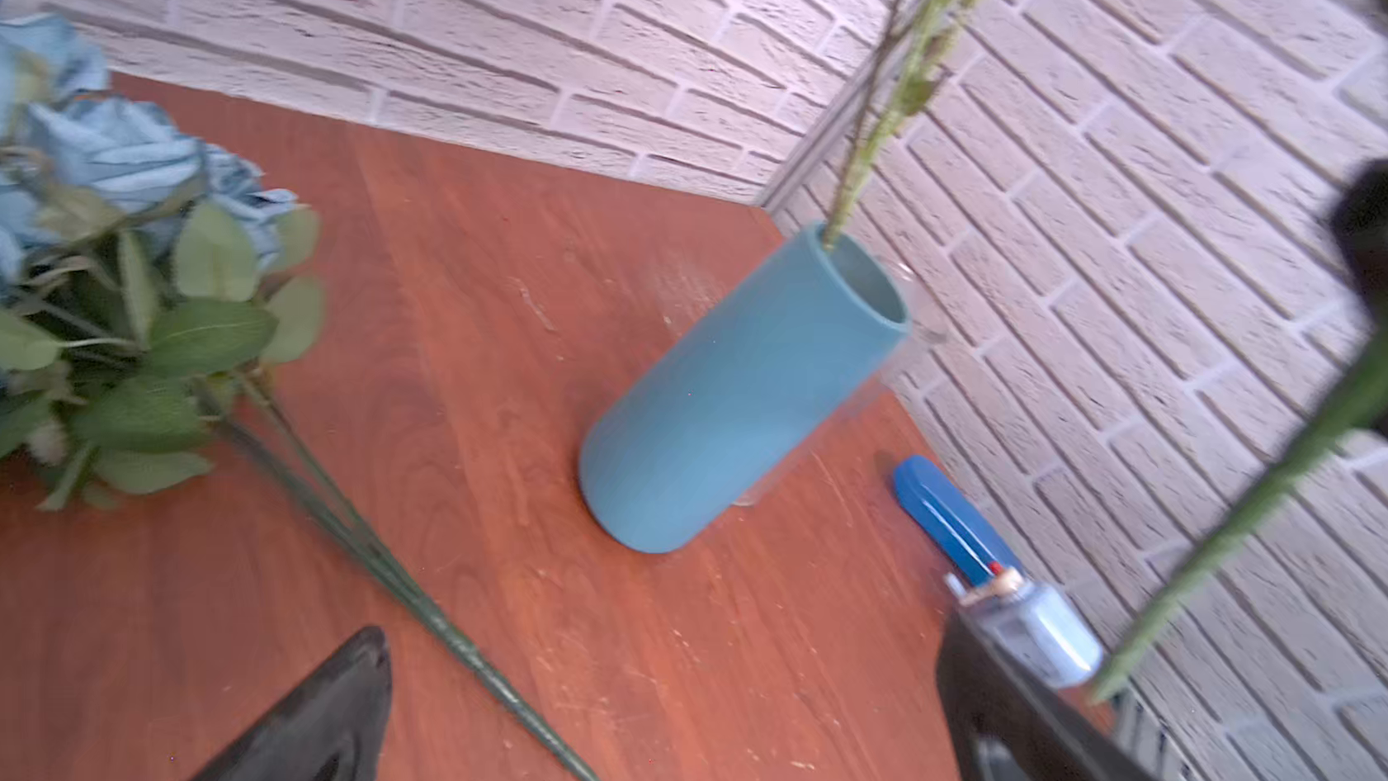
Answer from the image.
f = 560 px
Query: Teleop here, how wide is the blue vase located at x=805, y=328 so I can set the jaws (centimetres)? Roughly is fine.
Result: 8
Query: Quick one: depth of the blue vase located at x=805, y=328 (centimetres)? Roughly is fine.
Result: 27
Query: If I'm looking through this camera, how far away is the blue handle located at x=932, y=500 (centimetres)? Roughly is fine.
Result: 57
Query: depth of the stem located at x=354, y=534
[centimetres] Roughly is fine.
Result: 28
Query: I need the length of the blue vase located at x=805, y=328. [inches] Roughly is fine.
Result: 9
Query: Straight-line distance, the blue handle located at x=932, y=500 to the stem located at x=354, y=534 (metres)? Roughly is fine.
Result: 0.52
